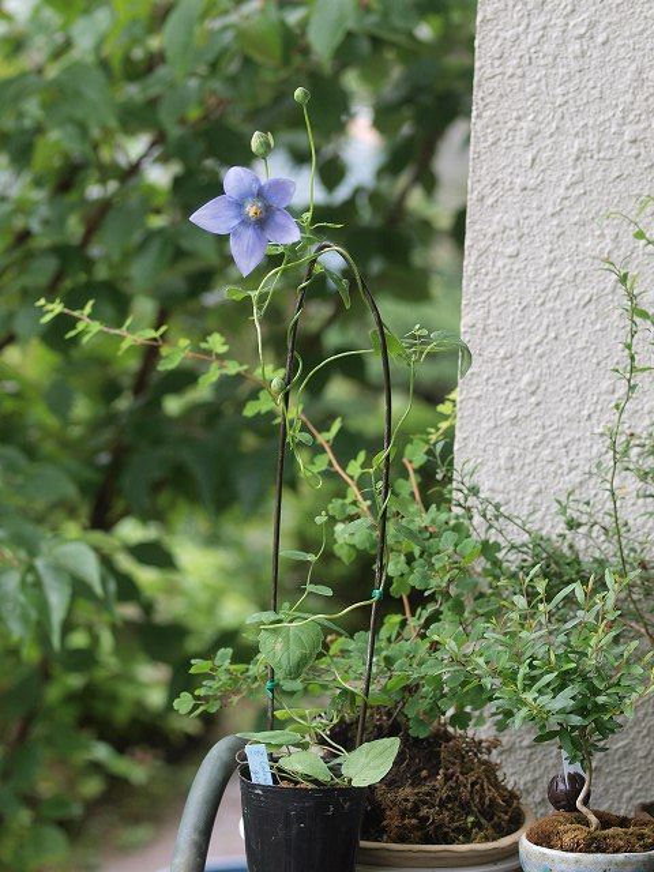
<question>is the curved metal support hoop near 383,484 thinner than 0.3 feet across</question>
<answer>Yep.</answer>
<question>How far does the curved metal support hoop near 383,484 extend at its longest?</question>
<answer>1.1 feet.</answer>
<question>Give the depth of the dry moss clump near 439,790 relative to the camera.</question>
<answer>4.4 feet.</answer>
